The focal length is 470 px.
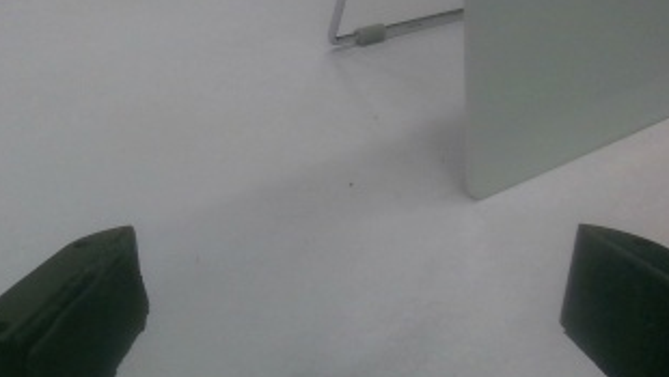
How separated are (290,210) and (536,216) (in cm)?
10.2

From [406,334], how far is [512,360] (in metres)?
0.034

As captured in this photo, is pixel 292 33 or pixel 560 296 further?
pixel 292 33

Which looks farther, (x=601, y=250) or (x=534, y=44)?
(x=534, y=44)

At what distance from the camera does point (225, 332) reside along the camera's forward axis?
0.150 m

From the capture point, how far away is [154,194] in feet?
0.639

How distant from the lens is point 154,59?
0.279 metres

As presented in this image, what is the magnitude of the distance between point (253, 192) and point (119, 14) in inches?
8.16

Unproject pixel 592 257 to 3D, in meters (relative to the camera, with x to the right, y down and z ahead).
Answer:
(0.044, 0.012, 0.082)

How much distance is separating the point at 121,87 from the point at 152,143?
0.057 meters

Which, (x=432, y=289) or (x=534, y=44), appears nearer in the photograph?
(x=432, y=289)

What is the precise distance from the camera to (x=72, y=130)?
0.737 feet

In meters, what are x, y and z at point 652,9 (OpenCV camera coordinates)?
(0.142, -0.080, 0.223)

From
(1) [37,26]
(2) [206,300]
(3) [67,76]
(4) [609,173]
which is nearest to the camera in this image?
(2) [206,300]

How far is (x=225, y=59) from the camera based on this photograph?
0.284m

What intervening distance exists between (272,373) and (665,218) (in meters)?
0.175

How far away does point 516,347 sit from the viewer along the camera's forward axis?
0.154m

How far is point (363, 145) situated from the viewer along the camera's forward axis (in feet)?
0.749

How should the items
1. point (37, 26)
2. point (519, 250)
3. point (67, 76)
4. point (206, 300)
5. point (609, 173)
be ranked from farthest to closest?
point (37, 26), point (67, 76), point (609, 173), point (519, 250), point (206, 300)

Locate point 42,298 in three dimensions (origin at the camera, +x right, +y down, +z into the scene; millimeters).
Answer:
(-38, 14, 58)

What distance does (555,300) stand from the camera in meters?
0.169

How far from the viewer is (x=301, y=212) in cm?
19.3

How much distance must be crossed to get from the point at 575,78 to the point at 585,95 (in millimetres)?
13
